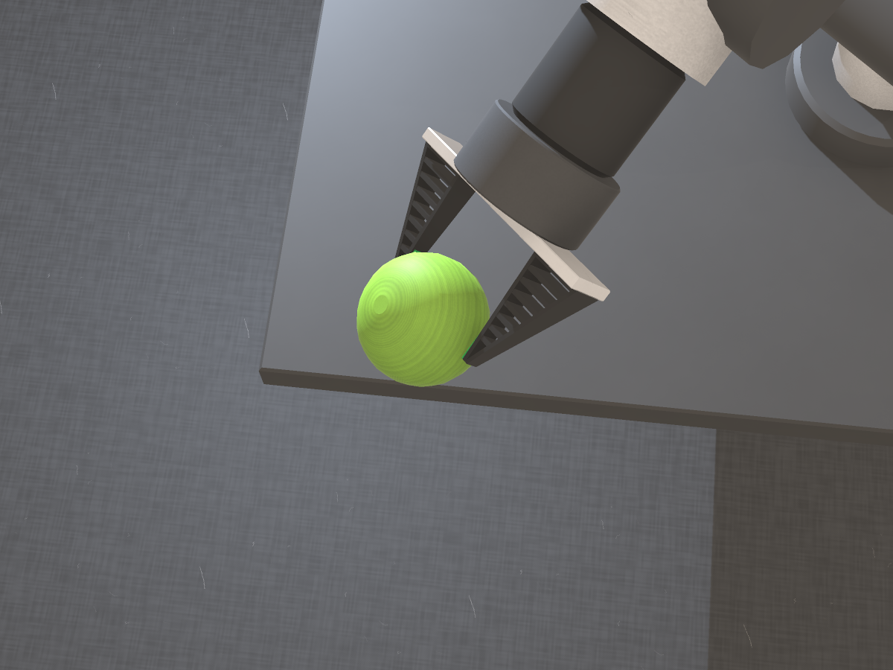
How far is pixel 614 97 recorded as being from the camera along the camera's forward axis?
585 mm

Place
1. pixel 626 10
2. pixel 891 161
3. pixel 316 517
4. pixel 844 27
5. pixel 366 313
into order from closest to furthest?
pixel 626 10 < pixel 366 313 < pixel 844 27 < pixel 891 161 < pixel 316 517

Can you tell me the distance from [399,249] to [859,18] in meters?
0.400

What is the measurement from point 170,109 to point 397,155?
120.8cm

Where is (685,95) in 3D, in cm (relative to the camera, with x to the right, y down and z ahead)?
(17.6, -17.6, 100.7)

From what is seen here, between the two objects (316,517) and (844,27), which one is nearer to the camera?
(844,27)

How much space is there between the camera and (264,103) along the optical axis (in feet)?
6.937

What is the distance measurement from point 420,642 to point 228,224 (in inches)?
26.81

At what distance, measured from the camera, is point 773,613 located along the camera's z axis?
180.7 cm

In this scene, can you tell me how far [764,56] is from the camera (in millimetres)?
587

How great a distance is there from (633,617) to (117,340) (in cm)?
82.2

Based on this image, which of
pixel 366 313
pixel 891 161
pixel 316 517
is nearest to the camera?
pixel 366 313

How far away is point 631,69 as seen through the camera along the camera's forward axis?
1.908ft

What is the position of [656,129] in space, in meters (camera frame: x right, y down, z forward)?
(0.153, -0.150, 0.997)

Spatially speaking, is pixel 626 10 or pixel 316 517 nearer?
pixel 626 10

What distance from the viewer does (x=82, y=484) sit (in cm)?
188.6

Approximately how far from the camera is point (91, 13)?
218.2 centimetres

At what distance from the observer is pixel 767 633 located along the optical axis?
179.8 cm

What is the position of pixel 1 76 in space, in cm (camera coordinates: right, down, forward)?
(-69.5, -40.4, 213.8)

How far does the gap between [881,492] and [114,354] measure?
3.570ft

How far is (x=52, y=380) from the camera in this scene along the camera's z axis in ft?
6.380

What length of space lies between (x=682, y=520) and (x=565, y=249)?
130.3 centimetres
